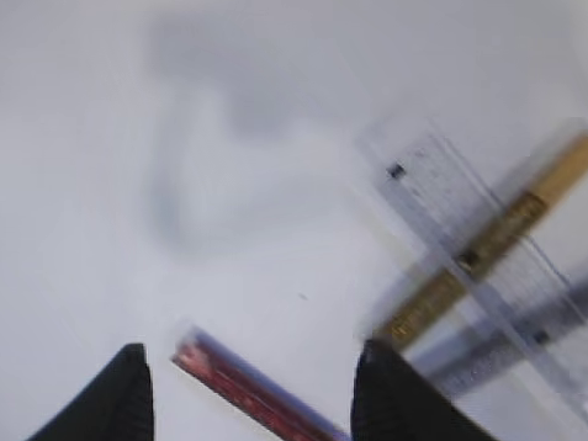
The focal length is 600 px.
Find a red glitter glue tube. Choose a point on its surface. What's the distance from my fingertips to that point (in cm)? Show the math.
Where the fingertips would meet: at (251, 358), depth ~ 12.1 cm
Red glitter glue tube: at (231, 377), depth ~ 26.9 cm
Forward = object depth - fingertip depth = 26.9 - 12.1 = 14.8 cm
Right of the fingertips ~ -1.0 cm
Down from the fingertips ~ 4.0 cm
Distance = sqrt(forward**2 + right**2 + down**2) = sqrt(14.8**2 + (-1.0)**2 + 4.0**2) = 15.4 cm
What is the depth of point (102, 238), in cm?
26.3
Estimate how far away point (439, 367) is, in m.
0.276
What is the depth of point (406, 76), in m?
0.248
